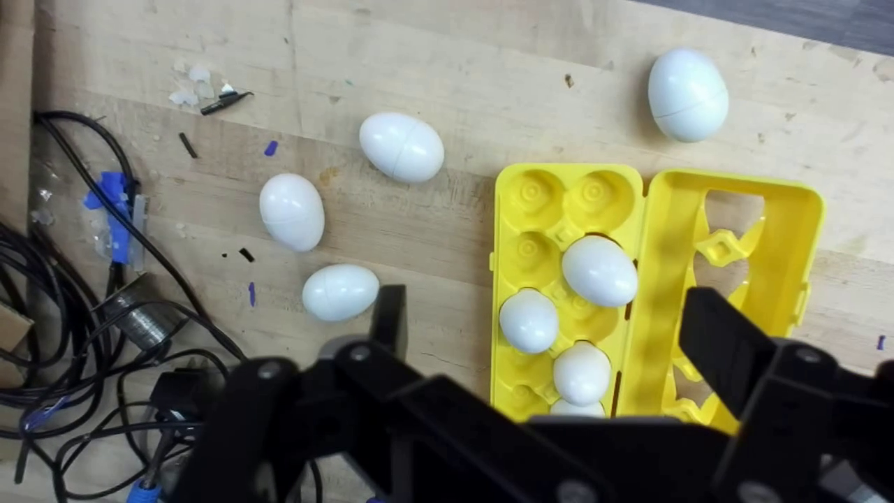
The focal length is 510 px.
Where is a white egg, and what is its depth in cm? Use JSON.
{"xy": [339, 292], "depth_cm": 39.9}
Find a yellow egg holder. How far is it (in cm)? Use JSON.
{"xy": [563, 201], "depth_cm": 37.4}
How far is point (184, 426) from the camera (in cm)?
46.5
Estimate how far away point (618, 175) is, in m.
0.36
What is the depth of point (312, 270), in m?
0.44
